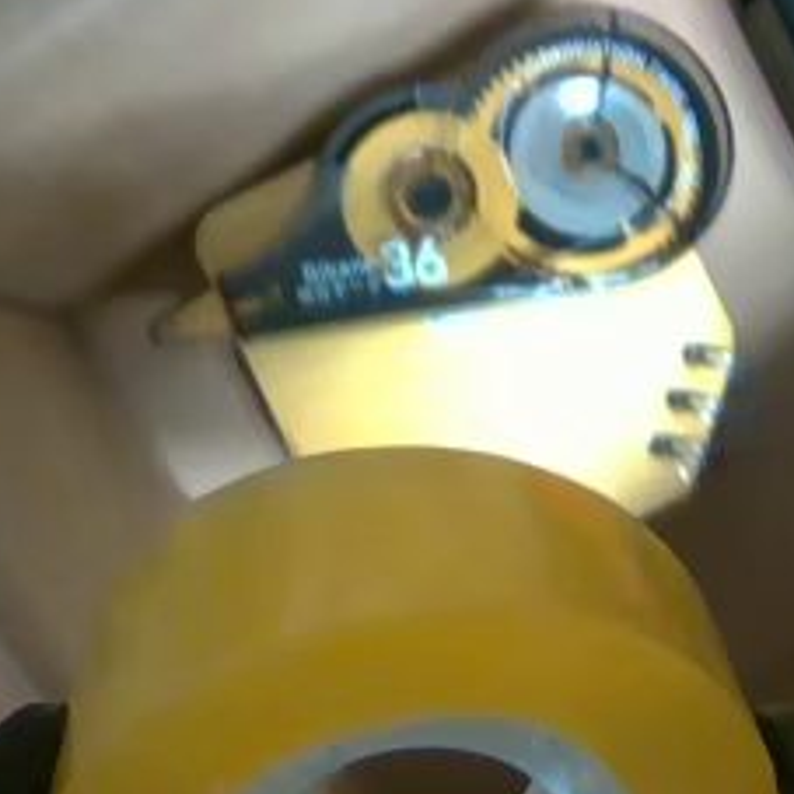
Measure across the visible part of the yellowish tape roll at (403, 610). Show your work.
Real size ≈ 4.5 cm
Edge pixels: (71, 722), (750, 722)
Apparent size = 750 - 71 = 679 px
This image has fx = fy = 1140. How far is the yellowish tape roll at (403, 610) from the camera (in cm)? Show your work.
Distance = focal length · real size / apparent size = 1140 · 4.5 / 679 = 7.6 cm
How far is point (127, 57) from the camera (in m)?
0.13
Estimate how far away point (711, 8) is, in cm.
20.9
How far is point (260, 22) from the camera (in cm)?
14.5
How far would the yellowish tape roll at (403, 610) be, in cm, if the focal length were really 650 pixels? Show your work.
Distance = focal length · real size / apparent size = 650 · 4.5 / 679 = 4.3 cm
